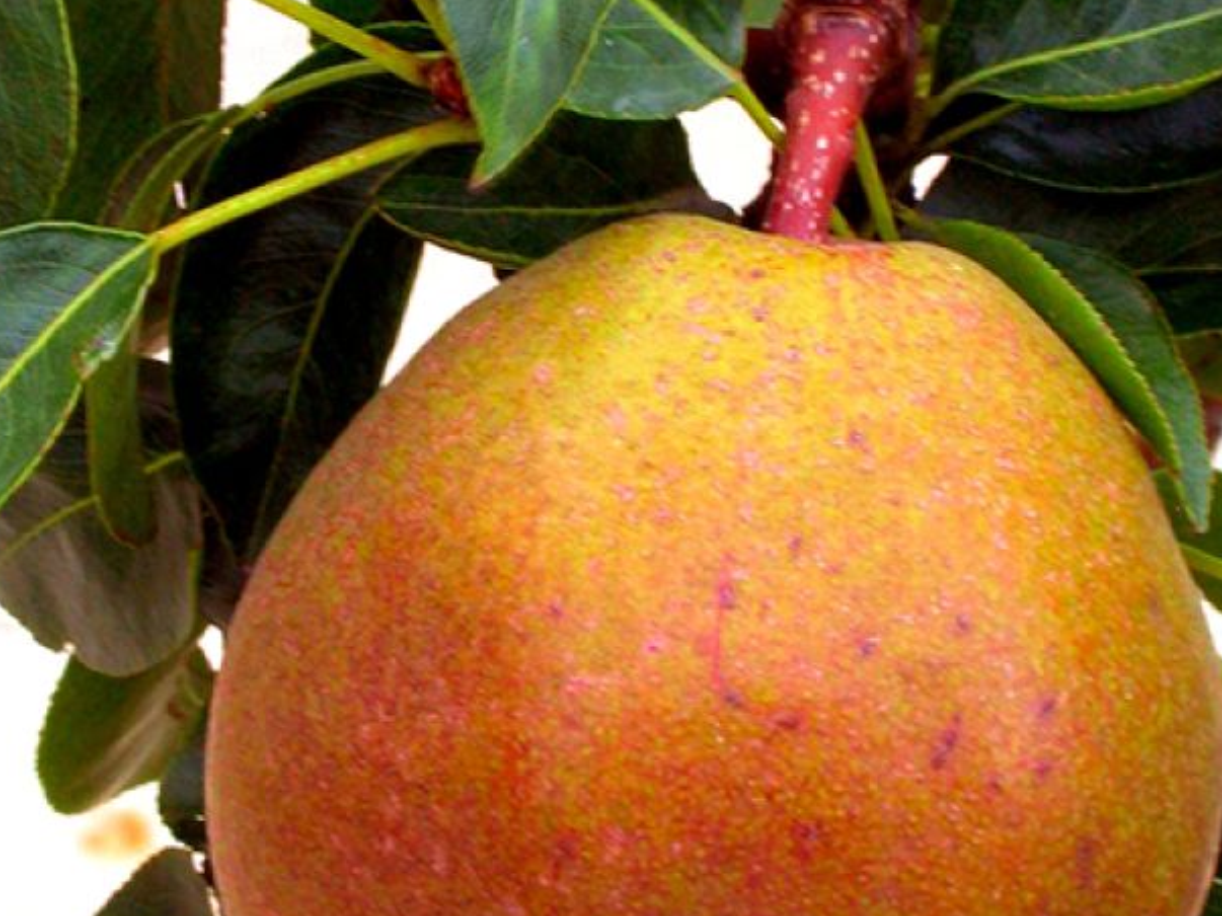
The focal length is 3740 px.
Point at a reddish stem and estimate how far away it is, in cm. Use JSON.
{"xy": [833, 65], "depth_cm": 32.4}
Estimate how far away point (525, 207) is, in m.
0.32
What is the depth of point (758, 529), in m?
0.28
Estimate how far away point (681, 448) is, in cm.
28.3
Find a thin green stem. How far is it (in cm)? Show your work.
Location: (315, 179)
Opposite edges: (148, 240), (469, 122)
Size in the image = √((469 - 148)² + (240 - 122)²) = 342 px
Physical size ≈ 2.9 cm
Depth = focal length · physical size / size in the image = 3740 · 2.9 / 342 = 31.7 cm
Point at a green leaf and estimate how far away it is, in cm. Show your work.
Location: (288, 304)
Opposite edges: (236, 552), (329, 57)
Size in the image = √((329 - 236)² + (552 - 57)²) = 504 px
Physical size ≈ 4.6 cm
Depth = focal length · physical size / size in the image = 3740 · 4.6 / 504 = 34.1 cm
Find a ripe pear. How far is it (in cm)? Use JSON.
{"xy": [728, 734], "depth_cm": 27.4}
